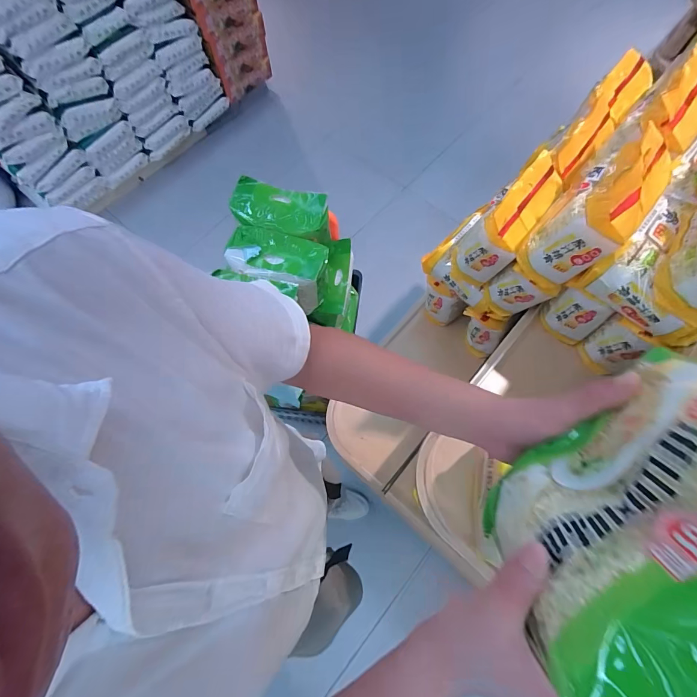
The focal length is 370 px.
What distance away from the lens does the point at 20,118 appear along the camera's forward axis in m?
1.374

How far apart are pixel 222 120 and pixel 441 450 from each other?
87.35 inches

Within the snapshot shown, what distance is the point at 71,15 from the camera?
1292 millimetres

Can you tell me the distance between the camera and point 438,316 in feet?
3.303

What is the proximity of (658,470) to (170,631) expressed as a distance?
300 mm

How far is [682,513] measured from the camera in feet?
0.604

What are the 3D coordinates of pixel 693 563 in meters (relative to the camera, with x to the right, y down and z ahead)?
(0.160, 0.100, 0.166)

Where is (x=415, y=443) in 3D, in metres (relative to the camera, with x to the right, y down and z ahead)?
(0.168, 0.236, 0.914)

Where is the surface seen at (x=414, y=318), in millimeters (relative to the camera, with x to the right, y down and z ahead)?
(199, -90, 1089)

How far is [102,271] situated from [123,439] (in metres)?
0.106

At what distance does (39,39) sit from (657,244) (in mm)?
1886

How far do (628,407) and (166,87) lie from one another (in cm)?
215.2

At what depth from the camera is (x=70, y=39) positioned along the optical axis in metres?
1.328

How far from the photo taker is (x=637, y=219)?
1.612 feet

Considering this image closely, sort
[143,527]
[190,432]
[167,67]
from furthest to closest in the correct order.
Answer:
[167,67]
[190,432]
[143,527]

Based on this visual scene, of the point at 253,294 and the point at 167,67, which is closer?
the point at 253,294

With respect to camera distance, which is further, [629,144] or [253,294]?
[629,144]

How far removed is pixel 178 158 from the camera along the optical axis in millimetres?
2113

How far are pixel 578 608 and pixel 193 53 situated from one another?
224.3 centimetres

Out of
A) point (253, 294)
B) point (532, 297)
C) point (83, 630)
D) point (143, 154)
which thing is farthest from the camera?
point (143, 154)

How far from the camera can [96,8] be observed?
1322 millimetres

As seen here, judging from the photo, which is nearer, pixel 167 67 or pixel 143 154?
pixel 167 67

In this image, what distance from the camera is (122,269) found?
0.248 m
